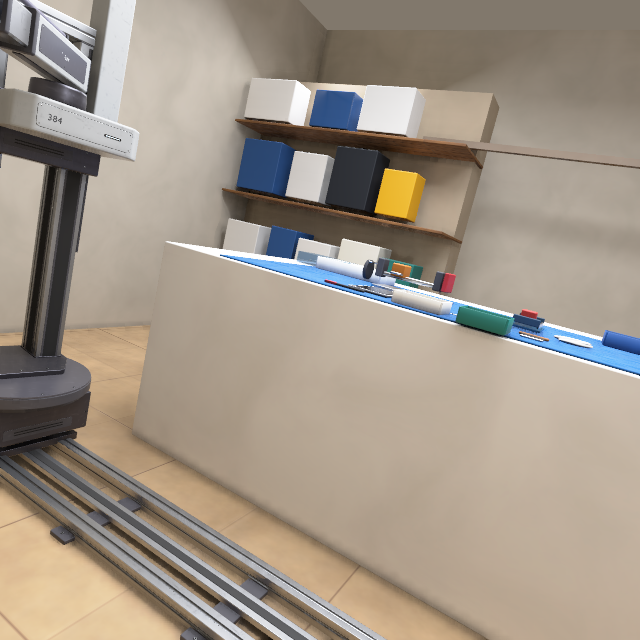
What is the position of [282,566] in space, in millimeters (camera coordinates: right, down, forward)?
(-98, 646, 1253)

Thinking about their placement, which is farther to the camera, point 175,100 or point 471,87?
point 471,87

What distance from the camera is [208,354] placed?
156.3 centimetres

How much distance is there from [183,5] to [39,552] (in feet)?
9.860

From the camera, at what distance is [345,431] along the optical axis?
1.331 m

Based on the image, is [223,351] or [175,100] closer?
[223,351]

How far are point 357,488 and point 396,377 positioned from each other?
0.335 metres

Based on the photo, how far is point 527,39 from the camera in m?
3.385

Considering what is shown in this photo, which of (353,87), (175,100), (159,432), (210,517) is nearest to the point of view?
(210,517)

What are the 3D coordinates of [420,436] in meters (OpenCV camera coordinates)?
(0.258, 0.299, 1.228)

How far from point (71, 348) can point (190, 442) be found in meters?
1.276

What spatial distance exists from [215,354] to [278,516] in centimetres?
53.8

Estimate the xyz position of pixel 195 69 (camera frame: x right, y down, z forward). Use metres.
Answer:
(-0.801, -1.611, 3.076)

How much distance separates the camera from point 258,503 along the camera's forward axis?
1.486 meters

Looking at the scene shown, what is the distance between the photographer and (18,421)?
1.372 meters

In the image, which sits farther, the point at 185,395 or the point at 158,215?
the point at 158,215

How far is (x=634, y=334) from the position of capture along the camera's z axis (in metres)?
3.138

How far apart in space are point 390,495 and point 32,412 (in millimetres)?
1056

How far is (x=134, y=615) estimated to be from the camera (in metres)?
1.003

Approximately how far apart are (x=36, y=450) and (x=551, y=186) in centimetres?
338.9

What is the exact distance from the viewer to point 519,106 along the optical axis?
11.237 ft

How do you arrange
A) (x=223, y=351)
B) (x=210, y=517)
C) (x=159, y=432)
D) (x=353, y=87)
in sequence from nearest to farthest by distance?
(x=210, y=517) < (x=223, y=351) < (x=159, y=432) < (x=353, y=87)

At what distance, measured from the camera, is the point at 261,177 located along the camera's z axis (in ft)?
11.426
